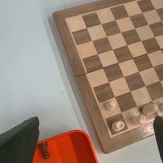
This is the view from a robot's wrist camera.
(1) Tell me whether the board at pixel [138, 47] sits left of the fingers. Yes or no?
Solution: no
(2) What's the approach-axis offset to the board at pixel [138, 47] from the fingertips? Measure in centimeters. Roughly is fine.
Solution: Looks like 23cm.
